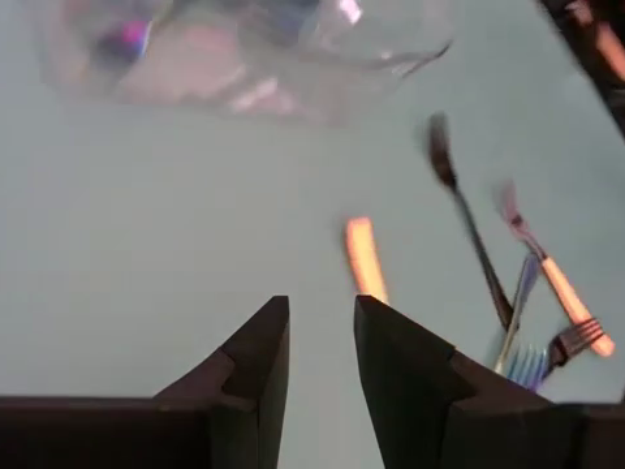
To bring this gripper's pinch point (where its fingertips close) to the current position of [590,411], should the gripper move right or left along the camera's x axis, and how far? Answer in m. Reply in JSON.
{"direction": "right", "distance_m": 0.022}

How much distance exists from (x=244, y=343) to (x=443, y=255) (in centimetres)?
32.4

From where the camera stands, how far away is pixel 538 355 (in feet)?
1.307

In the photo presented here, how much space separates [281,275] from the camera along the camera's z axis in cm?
29.3

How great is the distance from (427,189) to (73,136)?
286 mm

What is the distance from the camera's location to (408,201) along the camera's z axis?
14.61 inches

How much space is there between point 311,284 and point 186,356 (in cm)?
10.0

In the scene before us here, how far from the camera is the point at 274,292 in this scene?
287 millimetres

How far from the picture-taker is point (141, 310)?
9.52 inches

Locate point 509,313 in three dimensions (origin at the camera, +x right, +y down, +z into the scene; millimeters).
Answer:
(177, 71, 393)

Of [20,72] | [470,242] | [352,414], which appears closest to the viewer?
[20,72]

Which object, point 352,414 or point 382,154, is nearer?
point 352,414

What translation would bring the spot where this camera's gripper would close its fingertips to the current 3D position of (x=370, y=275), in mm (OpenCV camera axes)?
(40, 10, 206)

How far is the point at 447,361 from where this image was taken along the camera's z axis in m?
0.072

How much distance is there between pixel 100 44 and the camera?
0.879ft

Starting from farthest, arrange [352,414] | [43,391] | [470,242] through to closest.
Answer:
[470,242] > [352,414] > [43,391]

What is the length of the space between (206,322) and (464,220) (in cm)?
25.6

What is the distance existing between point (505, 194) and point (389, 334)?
1.312ft

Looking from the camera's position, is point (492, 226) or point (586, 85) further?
point (586, 85)

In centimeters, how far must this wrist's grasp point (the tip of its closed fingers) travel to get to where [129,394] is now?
17.1

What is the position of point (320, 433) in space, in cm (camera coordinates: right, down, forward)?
(0.5, 13.0, 27.6)

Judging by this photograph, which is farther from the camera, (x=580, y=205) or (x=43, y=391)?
(x=580, y=205)

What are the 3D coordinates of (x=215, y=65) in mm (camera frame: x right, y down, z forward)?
(-73, -126, 311)

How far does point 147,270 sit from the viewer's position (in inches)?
9.82

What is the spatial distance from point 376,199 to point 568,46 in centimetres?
40.7

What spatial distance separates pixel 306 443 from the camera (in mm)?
269

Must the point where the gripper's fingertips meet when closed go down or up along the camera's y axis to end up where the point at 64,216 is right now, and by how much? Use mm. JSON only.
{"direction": "up", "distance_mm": 30}
